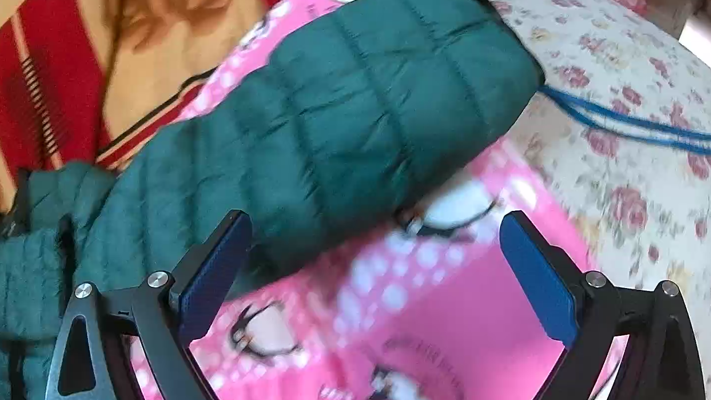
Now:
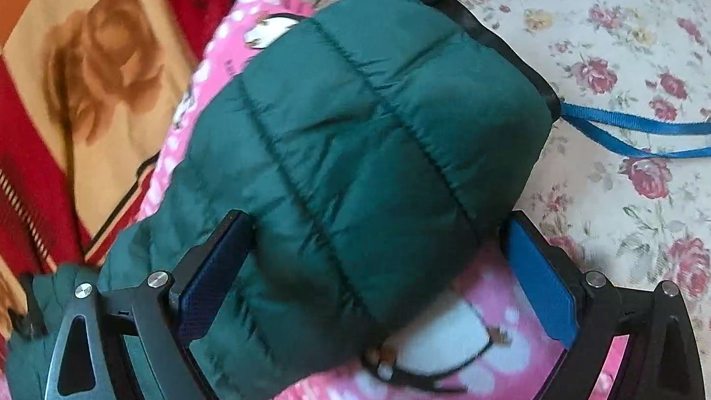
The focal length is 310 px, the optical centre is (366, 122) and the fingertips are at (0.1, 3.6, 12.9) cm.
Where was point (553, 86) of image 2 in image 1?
[543, 76]
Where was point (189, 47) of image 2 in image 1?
out of view
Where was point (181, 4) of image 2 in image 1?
out of view
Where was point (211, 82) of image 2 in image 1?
[290, 18]
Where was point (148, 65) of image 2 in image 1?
out of view
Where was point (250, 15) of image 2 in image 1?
out of view
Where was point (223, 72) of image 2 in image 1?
[304, 13]
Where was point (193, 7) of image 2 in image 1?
out of view
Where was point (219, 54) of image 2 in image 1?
out of view
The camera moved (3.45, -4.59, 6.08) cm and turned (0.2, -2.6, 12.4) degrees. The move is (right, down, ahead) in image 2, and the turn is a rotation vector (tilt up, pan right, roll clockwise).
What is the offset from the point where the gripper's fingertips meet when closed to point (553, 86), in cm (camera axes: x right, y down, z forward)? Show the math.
Match in image 1: (543, 76)
Lens distortion: too large to triangulate
Estimated depth ≈ 14.8 cm
Right of the camera ≈ 10.4 cm
Down from the camera ≈ -2.0 cm
Offset = (right, down, depth) - fingertips = (10.4, -2.0, 14.8) - (0.1, 3.6, 12.9) = (10.3, -5.6, 1.9) cm
Between the fingers? no
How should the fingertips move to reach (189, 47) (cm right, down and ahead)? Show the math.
Match in image 1: out of view, so can't triangulate
Estimated depth ≈ 23.6 cm
Right of the camera ≈ -15.7 cm
Down from the camera ≈ -6.6 cm
Offset = (right, down, depth) - fingertips = (-15.7, -6.6, 23.6) - (0.1, 3.6, 12.9) = (-15.8, -10.2, 10.7) cm
Between the fingers? no
